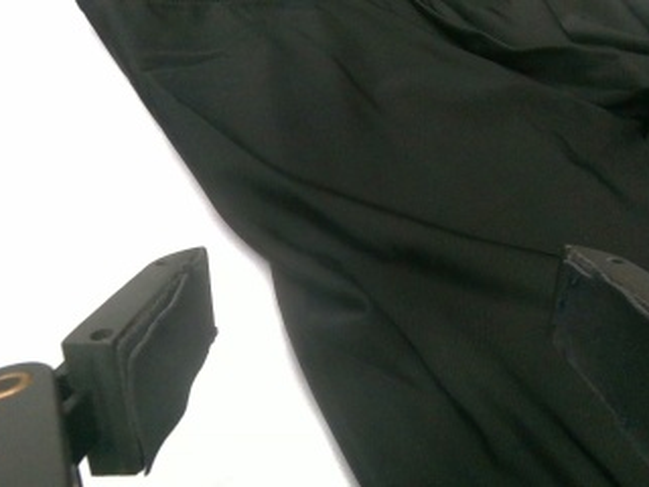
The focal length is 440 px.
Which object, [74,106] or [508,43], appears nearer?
[74,106]

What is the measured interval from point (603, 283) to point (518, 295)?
86 mm

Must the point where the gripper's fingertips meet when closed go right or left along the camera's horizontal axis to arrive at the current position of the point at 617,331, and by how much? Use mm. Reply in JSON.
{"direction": "right", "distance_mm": 38}

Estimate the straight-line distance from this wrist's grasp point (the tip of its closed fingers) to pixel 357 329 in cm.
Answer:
3.9

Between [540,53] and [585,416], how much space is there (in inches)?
7.02

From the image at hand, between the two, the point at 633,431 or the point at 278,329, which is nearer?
the point at 633,431

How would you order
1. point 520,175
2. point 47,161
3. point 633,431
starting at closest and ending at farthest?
point 633,431 < point 47,161 < point 520,175

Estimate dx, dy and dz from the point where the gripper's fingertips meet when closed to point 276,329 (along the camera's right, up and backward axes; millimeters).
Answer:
(-29, -20, -30)

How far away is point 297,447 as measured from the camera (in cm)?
12.7

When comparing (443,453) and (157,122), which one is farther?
(157,122)

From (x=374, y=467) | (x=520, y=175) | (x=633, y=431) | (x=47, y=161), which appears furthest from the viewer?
(x=520, y=175)

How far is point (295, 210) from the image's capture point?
0.164 meters

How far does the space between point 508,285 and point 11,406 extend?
5.93 inches

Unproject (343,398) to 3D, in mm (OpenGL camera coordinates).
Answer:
(6, -48, -135)

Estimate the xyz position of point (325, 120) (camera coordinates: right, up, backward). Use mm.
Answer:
(1, 52, -187)

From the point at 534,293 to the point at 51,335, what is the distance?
0.530 ft

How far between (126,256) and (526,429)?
141 mm

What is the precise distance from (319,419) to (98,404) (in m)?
0.079

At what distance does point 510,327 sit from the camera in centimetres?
15.4

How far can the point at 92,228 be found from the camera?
0.150 m

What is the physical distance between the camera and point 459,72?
0.214m

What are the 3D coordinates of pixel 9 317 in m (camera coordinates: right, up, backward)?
(-0.093, -0.022, -0.133)

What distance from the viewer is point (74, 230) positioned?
149 millimetres

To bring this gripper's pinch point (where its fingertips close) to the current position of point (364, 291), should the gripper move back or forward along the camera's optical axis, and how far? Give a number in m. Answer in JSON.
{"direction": "forward", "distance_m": 0.040}

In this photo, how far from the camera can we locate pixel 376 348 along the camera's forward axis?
14.4 cm

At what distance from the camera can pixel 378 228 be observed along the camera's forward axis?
166 millimetres

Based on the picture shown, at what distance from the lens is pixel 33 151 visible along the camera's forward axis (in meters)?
0.161
